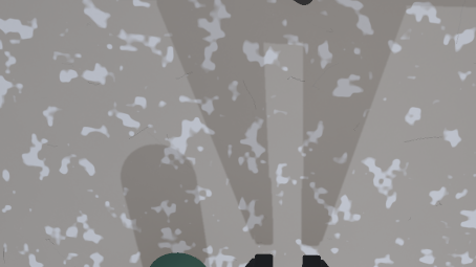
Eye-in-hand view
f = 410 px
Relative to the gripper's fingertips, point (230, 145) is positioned 2 centimetres left, 5 centimetres up and 1 centimetre forward.
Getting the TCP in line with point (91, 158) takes 7 centimetres left and 4 centimetres up.
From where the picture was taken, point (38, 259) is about 17 centimetres away.
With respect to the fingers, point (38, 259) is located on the left.
